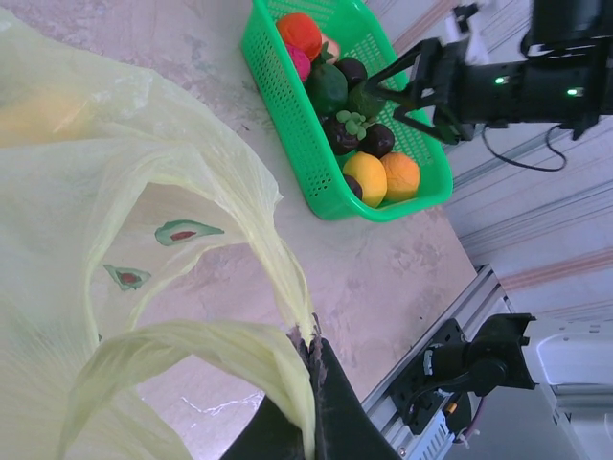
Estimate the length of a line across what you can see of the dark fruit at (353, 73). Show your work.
Physical span: about 4.7 cm
Edge pixels: (345, 57), (359, 82)
Span in pixels = sqrt((359 - 345)^2 + (82 - 57)^2) = 29 px
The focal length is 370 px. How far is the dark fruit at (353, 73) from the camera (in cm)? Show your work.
Distance = focal length * physical span / span in pixels = 370 * 4.7 / 29 = 60.0 cm
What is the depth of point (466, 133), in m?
0.40
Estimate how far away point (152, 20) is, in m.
0.46
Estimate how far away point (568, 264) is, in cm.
66.2
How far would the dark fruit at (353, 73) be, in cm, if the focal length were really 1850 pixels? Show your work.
Distance = focal length * physical span / span in pixels = 1850 * 4.7 / 29 = 299.8 cm
